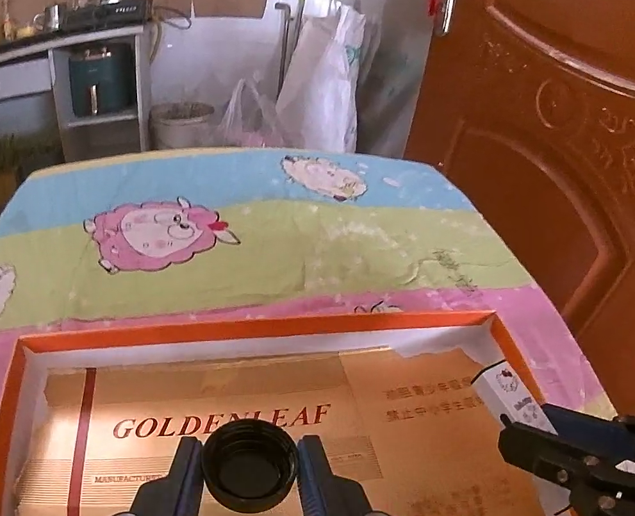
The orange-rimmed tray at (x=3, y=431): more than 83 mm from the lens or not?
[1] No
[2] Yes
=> 2
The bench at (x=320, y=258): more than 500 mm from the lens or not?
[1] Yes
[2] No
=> 2
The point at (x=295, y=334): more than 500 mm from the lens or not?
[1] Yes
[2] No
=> 2
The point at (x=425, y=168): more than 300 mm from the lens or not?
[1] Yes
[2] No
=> 1
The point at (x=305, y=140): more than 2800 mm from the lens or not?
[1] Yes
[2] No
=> 2
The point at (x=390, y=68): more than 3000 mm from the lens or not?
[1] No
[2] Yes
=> 1
